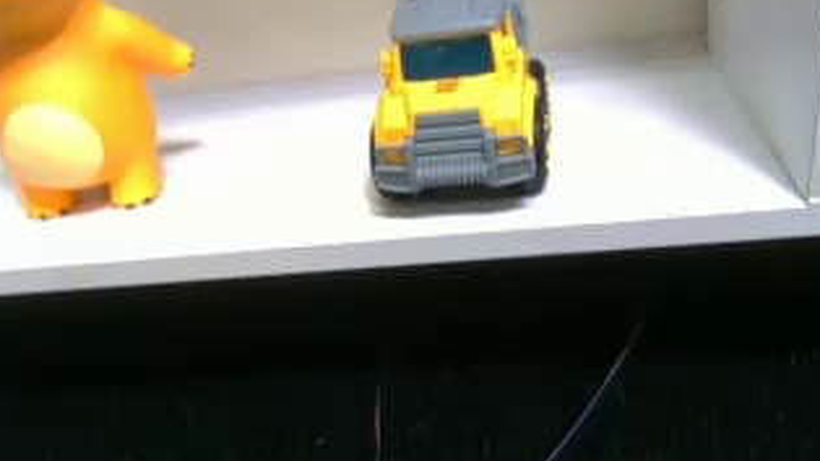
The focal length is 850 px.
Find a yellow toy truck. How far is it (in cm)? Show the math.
Position in the image: (462, 126)
Edge pixels: (383, 79), (545, 79)
Apparent size = 545 - 383 = 162 px
Physical size: about 5.8 cm
Depth = focal length * physical size / apparent size = 850 * 5.8 / 162 = 30.4 cm
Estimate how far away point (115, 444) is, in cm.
37.4
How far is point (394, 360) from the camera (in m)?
0.392
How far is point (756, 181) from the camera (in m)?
0.293
